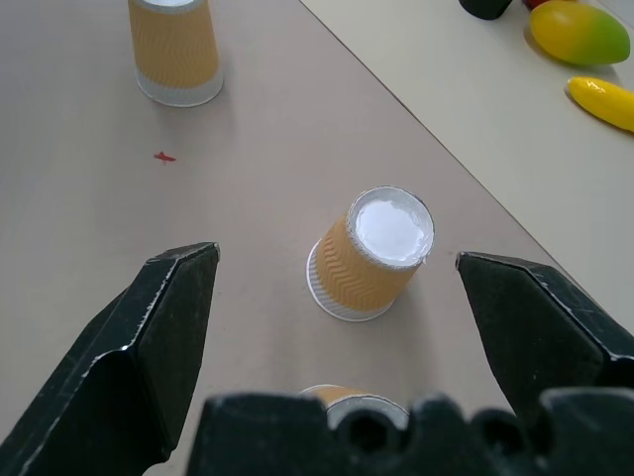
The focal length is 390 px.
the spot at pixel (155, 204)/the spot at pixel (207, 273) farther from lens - the spot at pixel (155, 204)
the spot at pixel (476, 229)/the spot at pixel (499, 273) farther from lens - the spot at pixel (476, 229)
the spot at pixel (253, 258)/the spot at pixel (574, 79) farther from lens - the spot at pixel (574, 79)
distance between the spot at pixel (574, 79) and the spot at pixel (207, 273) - 50.0 centimetres
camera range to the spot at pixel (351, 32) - 42.2 centimetres
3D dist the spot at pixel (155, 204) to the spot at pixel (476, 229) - 26.0 centimetres
